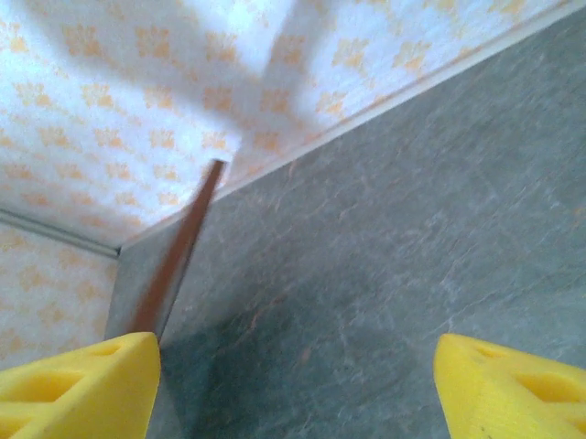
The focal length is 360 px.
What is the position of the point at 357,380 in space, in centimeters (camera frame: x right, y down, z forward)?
(7.4, 19.9, 43.1)

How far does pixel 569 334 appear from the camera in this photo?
0.332m

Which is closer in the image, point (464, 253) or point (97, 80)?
point (464, 253)

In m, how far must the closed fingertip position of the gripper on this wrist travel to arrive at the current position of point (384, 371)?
0.369

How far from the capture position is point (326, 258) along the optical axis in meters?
0.529

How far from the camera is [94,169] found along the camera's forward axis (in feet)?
2.312

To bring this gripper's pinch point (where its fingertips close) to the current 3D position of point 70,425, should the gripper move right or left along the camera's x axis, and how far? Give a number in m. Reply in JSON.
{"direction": "left", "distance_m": 0.038}

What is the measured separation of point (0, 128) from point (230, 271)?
0.459m

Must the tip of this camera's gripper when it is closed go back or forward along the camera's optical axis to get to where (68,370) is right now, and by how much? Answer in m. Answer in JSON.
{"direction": "back", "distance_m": 0.023}

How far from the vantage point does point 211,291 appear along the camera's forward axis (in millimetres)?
648

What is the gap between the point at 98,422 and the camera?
2.62 inches

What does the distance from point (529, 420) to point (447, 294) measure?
0.381 m

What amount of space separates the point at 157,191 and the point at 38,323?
15.23 inches

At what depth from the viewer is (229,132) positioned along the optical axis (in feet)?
2.111

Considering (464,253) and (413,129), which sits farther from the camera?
(413,129)

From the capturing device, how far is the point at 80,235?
893mm

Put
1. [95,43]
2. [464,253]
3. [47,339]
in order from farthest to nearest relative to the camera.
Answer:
[47,339]
[95,43]
[464,253]

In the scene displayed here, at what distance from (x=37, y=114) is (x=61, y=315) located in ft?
1.542

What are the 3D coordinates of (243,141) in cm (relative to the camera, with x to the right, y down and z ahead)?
(-10.0, -14.0, 66.5)

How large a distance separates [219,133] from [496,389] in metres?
0.633

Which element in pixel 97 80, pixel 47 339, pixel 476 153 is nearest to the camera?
pixel 476 153

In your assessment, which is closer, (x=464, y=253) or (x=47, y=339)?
(x=464, y=253)

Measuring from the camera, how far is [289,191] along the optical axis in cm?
63.1

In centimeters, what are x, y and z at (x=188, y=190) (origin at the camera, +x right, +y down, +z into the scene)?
(-23.6, -5.6, 77.9)

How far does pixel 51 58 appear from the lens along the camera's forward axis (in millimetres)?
505

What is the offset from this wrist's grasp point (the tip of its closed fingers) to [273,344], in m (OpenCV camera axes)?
(-0.035, 0.153, 0.431)

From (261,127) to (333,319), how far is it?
35.5 centimetres
